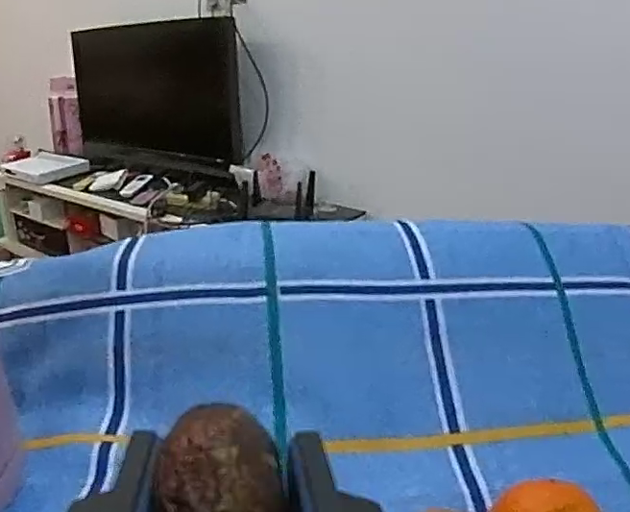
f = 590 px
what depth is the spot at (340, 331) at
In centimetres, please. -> ~28.0 centimetres
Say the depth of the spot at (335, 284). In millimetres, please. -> ~295 millimetres
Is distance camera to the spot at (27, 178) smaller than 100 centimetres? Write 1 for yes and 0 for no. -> 0
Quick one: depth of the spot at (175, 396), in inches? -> ~10.4 inches
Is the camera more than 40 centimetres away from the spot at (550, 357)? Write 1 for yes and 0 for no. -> 0
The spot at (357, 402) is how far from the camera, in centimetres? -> ~26.1 centimetres
